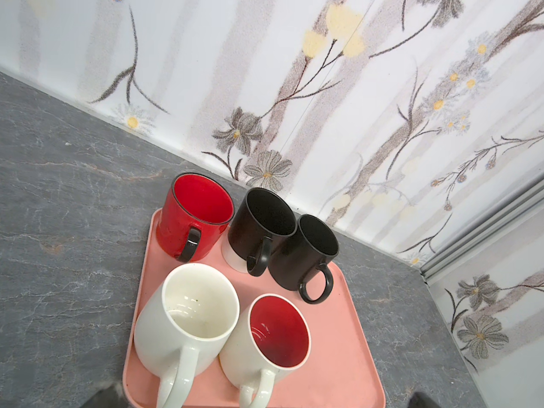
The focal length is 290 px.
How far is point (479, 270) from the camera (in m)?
0.778
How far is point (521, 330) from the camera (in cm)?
66.3
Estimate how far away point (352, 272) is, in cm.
63.7
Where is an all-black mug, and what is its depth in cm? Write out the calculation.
Location: (302, 256)
Endpoints: (289, 289), (332, 231)
Apparent size = √((332 − 289)² + (289 − 231)²) = 72 px
Physical size ≈ 11.5 cm
Depth = focal length × physical size / apparent size = 290 × 11.5 / 72 = 46.3 cm
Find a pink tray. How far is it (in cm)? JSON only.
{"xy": [334, 387], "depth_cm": 41.5}
